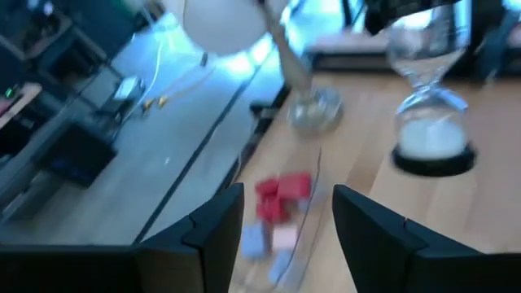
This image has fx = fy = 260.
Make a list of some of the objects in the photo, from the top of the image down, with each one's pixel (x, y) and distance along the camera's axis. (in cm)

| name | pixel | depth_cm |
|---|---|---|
| red block | [299, 185] | 46.8 |
| red block | [268, 188] | 49.1 |
| red block | [271, 210] | 46.6 |
| pink block | [284, 237] | 45.5 |
| blue block | [254, 242] | 47.2 |
| blue block | [282, 260] | 45.2 |

